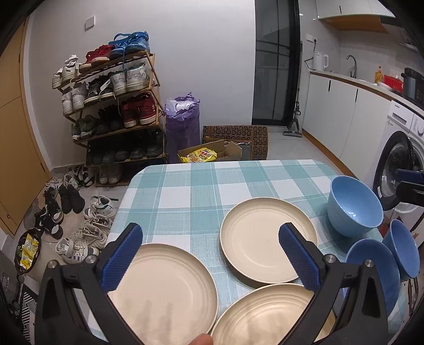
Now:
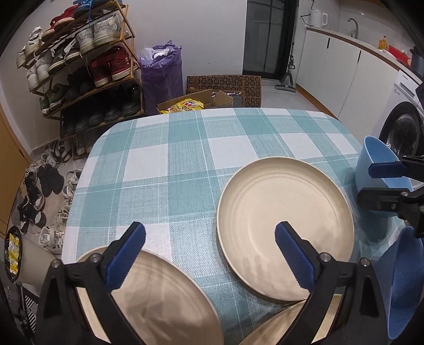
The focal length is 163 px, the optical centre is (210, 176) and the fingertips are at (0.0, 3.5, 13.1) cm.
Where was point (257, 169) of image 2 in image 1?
[248, 205]
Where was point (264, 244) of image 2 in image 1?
[251, 253]
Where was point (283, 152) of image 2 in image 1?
[271, 194]
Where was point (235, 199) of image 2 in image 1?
[232, 224]
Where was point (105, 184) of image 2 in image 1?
[144, 208]
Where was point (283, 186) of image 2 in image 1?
[267, 217]
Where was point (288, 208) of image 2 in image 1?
[269, 232]
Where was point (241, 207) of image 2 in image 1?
[236, 229]
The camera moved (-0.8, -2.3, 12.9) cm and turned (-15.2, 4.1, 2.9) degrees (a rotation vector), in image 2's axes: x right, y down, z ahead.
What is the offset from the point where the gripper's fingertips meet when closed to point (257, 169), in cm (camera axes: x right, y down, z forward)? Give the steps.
Match in image 1: (248, 205)
Lens distortion: small
With the camera's turn undone = (248, 205) rotated by (15.2, -4.1, -2.9) degrees = (236, 160)
Disparity in x = 236 − 257 = -21 px
Pixels from centre = 236 − 210 = 26 px
Depth = (focal length × move right − pixels from centre × move ahead) / disparity = (163 × (-0.8) − 26 × 12.9) / (-21) = (-130.4 − 335.4) / (-21) = -465.8 / (-21) = 22.2 cm
Right of the camera = (x − centre x) × depth / focal length = (257 − 210) × 22.2 / 163 = 6.4 cm
Down from the camera = (y − centre y) × depth / focal length = (169 − 176) × 22.2 / 163 = -1.0 cm
From the fingertips = (right, down, depth) − fingertips = (6.4, -1.0, 22.2) − (0.0, 3.5, 13.1) = (6.4, -4.5, 9.1) cm
If I closed now, would that point be between the fingertips? no
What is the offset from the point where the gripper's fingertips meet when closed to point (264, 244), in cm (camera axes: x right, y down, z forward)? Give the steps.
Match in image 1: (251, 253)
Lens distortion: too large to triangulate
Depth ≈ 17.9 cm
Right of the camera ≈ 6.5 cm
Down from the camera ≈ 8.3 cm
From the fingertips = (right, down, depth) − fingertips = (6.5, 8.3, 17.9) − (0.0, 3.5, 13.1) = (6.5, 4.8, 4.8) cm
If I closed now, would that point be between the fingertips? no
